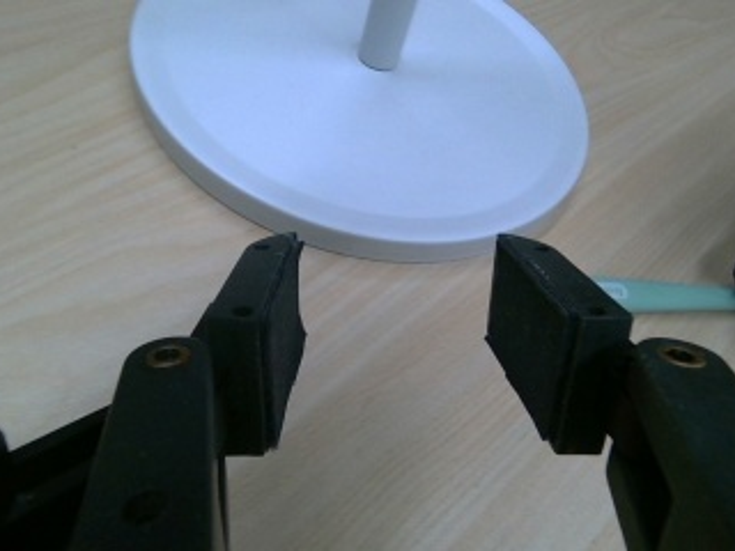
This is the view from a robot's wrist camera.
Prompt: Which one is closer up, the point at (575, 74) or the point at (14, 166)?
Response: the point at (14, 166)

Prompt: Let me know the depth of the point at (97, 262).
Response: 15.8 centimeters

Prompt: What is the depth value of the point at (302, 132)?
Response: 19.3 centimeters

Prompt: Which is more close to camera, the point at (681, 389) or the point at (157, 276)?
Response: the point at (681, 389)

Prompt: Please tell me the depth of the point at (125, 196) as seen from the camera.
Response: 17.3 centimeters

Prompt: In the actual world, the point at (125, 196) is how far from the point at (681, 389)?
Response: 17.1 centimeters

